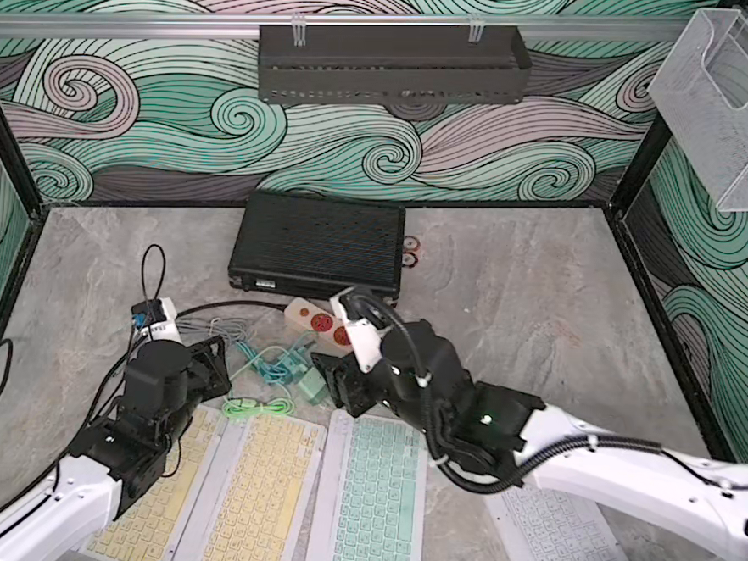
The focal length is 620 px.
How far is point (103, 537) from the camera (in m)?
0.822
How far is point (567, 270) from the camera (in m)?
1.134
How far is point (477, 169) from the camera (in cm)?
122.2
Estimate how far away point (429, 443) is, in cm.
58.5
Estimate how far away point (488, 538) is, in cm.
83.0
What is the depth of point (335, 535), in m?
0.831
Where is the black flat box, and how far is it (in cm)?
(356, 240), 113.2 cm
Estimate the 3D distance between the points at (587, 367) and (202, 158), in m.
0.793
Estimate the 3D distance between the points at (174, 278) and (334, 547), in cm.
53.5
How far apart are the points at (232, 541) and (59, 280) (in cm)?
56.1
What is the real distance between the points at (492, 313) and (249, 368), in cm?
43.5
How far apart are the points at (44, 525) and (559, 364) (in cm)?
80.6
